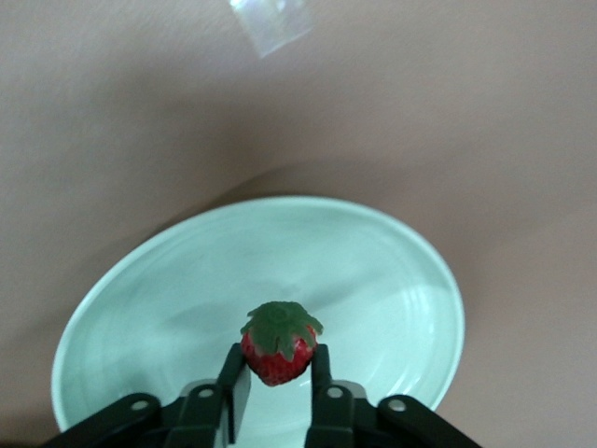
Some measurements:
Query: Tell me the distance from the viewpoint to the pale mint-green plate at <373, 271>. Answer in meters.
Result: 0.186 meters.
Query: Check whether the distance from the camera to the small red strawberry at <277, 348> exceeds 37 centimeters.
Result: No.
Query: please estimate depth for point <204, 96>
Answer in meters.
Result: 0.144 meters.
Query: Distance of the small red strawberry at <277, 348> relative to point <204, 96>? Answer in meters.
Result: 0.106 meters.
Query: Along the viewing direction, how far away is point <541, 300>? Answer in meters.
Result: 0.232 meters.
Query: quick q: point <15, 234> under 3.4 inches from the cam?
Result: No.
